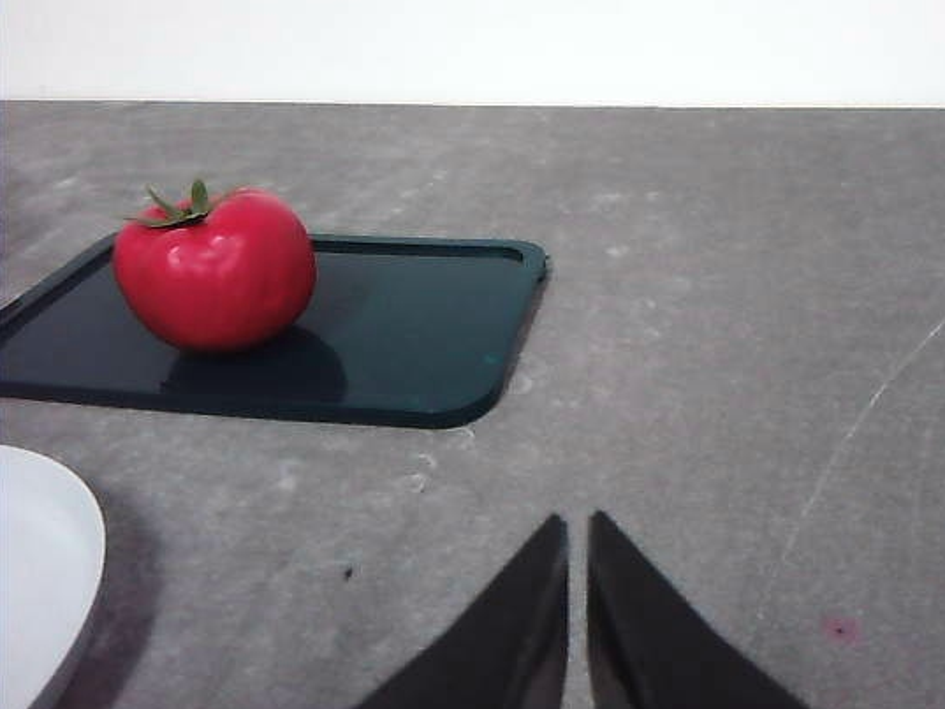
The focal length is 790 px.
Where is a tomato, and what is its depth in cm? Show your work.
Location: (217, 273)
Edges: (214, 197), (214, 350)
Size in pixels = 350 − 197 = 153 px
Physical size ≈ 7.0 cm
Depth = focal length × physical size / size in pixels = 790 × 7.0 / 153 = 36.1 cm
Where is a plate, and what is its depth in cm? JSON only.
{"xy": [53, 532], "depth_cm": 27.9}
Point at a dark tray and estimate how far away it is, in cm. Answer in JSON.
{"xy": [405, 338], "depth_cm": 38.6}
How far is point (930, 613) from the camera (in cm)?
24.9
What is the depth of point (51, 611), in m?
0.252
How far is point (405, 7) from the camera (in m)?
0.676
